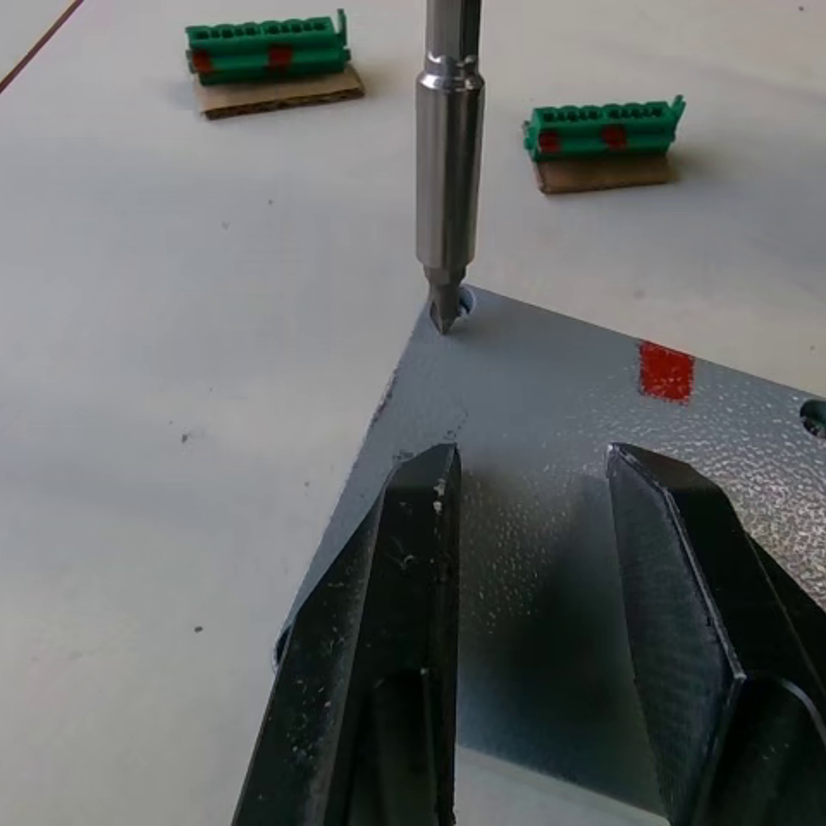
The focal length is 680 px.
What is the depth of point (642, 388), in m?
0.110
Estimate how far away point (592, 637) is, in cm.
9.2
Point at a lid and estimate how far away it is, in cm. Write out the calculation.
Pixel: (541, 499)
Endpoints: (511, 761), (654, 344)
Apparent size = √((654 - 511)² + (761 - 344)²) = 441 px
True size ≈ 6.7 cm
Distance from the camera = focal length · true size / apparent size = 680 · 6.7 / 441 = 10.3 cm
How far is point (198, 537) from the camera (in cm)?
14.5
